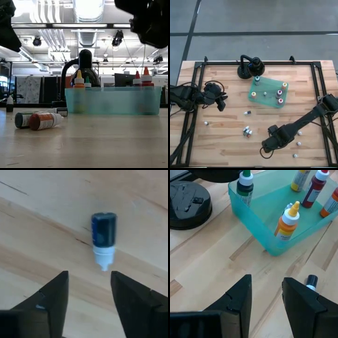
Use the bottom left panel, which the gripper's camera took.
- what's the side-to-side gap from the fingers to the blue-labelled food coloring bottle seen at [103, 237]
I need it in cm. Just the number. Count right as positive.
= +0.9
- Quick one: depth of the blue-labelled food coloring bottle seen at [103, 237]? I need it in cm. Just the number.
= 11.7
- Relative to the claw's center line in the wrist camera, how far up or down is the blue-labelled food coloring bottle seen at [103, 237]? I need it in cm. Just the number. Count up as positive.
= +2.6
